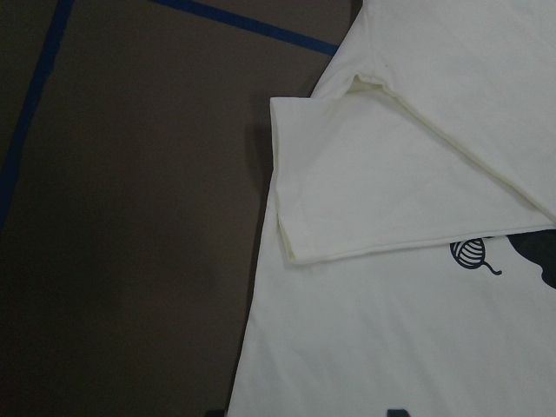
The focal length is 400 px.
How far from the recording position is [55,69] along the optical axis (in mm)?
257

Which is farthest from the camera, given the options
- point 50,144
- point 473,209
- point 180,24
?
point 473,209

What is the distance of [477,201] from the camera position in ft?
1.026

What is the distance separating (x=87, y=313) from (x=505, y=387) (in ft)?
0.955

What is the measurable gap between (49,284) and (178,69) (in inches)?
6.26

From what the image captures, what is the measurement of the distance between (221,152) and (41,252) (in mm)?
125

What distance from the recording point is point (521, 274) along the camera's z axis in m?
0.313

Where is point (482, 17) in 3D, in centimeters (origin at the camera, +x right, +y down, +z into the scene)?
(17.6, -16.7, 34.7)

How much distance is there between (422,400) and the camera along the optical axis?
27.6cm

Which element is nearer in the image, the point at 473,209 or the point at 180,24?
the point at 180,24

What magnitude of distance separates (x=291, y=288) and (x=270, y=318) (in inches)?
0.92

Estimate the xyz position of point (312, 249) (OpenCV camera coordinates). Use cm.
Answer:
(2.3, 2.6, 27.1)

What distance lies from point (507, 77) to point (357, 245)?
0.204 m

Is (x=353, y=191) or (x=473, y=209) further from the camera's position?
(x=473, y=209)

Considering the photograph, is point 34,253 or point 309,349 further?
point 309,349

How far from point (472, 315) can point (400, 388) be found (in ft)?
0.253

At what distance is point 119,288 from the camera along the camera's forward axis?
244 millimetres

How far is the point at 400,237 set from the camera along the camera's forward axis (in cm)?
29.2

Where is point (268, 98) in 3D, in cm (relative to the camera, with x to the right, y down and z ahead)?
(-0.7, -8.0, 28.8)

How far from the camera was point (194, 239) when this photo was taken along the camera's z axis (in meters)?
0.259

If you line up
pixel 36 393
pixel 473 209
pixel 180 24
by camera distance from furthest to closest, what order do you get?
1. pixel 473 209
2. pixel 180 24
3. pixel 36 393

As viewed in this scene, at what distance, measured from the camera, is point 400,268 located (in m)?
0.289

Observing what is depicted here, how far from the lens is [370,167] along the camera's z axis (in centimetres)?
29.6
